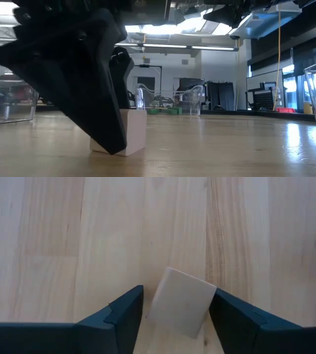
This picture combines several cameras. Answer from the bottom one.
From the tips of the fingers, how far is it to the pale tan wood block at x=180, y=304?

about 1.7 centimetres

